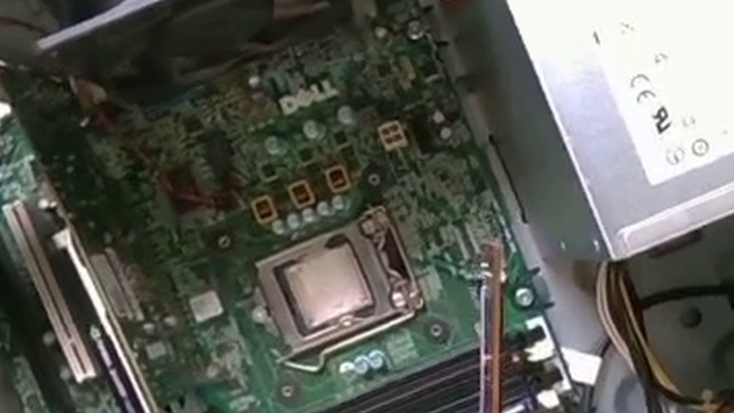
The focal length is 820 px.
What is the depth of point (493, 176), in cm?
38.3
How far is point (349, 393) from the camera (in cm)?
38.2
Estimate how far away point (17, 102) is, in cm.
31.0
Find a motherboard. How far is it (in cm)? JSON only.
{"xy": [223, 275], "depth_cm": 38.0}
